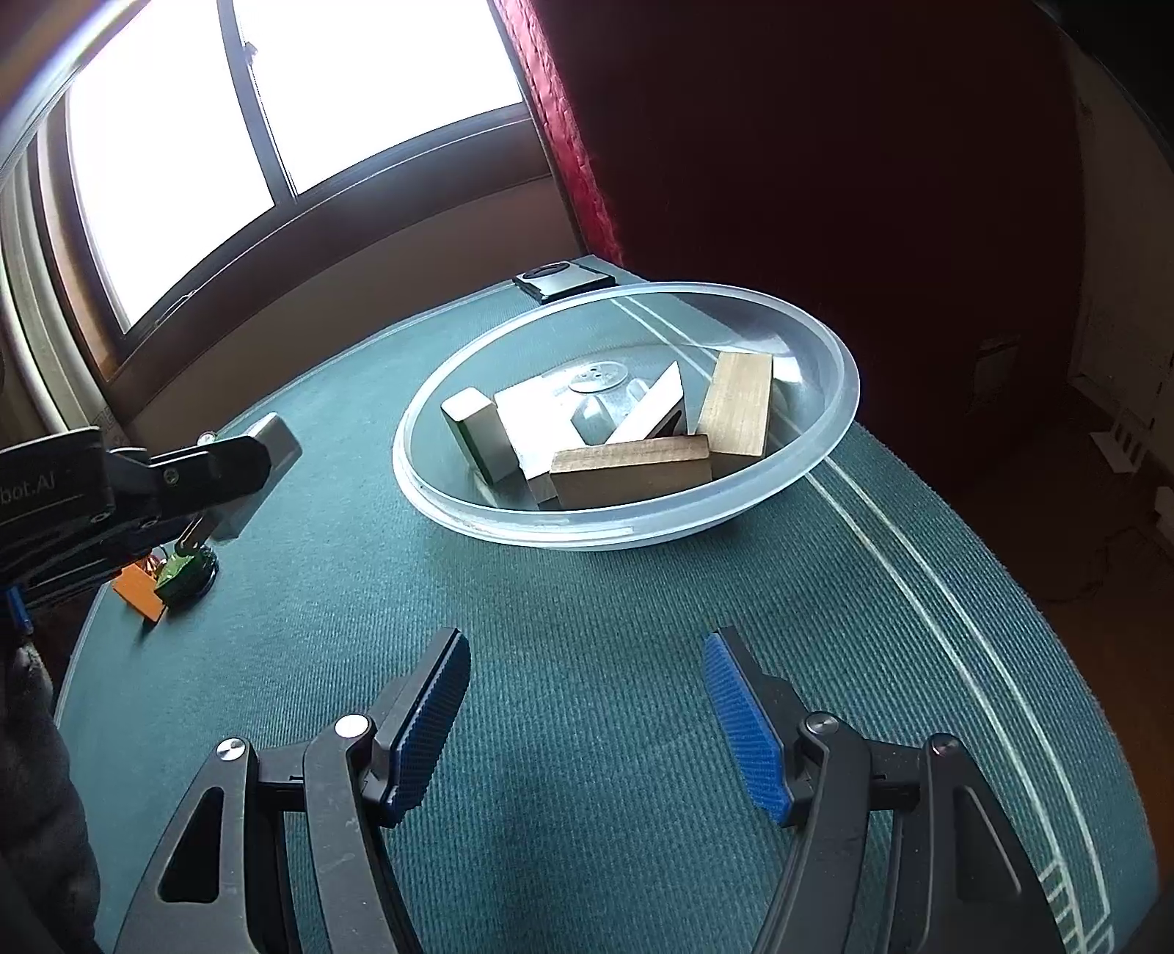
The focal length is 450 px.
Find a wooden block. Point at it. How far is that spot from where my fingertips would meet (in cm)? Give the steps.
Where the fingertips would meet: at (593, 640), depth ≈ 12.9 cm
Wooden block: at (629, 472), depth ≈ 16.3 cm
Forward = object depth - fingertip depth = 16.3 - 12.9 = 3.4 cm
Right of the fingertips ≈ 1.3 cm
Down from the fingertips ≈ -5.2 cm
Distance = sqrt(forward^2 + right^2 + down^2) = sqrt(3.4^2 + 1.3^2 + (-5.2)^2) = 6.3 cm
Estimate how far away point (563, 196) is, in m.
0.53
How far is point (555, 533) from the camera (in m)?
0.14
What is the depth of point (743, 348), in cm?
25.6
